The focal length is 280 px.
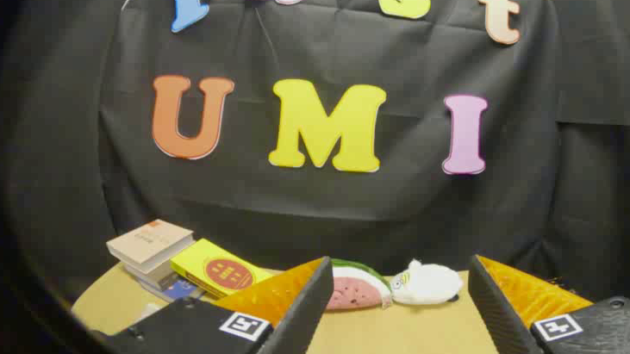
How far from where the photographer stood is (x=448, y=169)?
0.859 metres

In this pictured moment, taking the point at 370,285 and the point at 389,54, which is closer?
the point at 370,285

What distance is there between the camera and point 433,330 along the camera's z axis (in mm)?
534

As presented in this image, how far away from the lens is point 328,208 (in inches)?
36.19

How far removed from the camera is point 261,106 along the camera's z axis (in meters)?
0.893

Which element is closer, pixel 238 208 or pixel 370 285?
pixel 370 285

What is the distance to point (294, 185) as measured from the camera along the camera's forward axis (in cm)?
92.0

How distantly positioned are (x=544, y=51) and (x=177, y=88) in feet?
4.825

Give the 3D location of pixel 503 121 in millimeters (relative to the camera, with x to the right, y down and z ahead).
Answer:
(666, -217, 808)

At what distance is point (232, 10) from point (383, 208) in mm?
989

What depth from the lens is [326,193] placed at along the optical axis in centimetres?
91.5

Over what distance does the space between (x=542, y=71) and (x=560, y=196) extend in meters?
0.604

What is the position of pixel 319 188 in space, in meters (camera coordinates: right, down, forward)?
(0.013, 0.042, 0.914)

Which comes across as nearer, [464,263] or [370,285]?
[370,285]

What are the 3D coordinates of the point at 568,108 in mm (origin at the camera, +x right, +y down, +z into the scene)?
(942, -275, 696)

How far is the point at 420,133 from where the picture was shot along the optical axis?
857 millimetres

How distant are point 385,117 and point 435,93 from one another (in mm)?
202

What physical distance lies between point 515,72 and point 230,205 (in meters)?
1.177

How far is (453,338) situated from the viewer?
483mm

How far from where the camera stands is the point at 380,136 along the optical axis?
2.865 feet

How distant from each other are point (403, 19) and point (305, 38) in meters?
0.359
